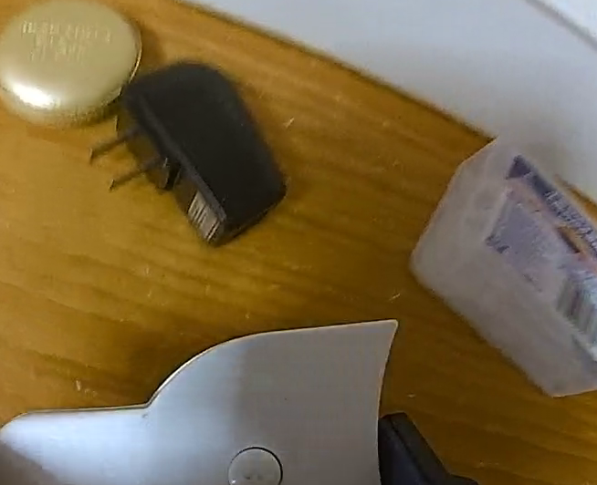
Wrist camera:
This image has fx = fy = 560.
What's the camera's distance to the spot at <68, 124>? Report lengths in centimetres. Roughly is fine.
19 cm.

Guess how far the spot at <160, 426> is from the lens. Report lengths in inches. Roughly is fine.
4 in.

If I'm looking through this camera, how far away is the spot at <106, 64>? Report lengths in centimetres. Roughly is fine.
18 cm.

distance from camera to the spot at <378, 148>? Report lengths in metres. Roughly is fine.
0.23 m.

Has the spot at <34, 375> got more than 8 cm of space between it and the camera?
Yep.

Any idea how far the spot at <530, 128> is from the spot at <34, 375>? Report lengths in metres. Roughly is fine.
0.22 m.

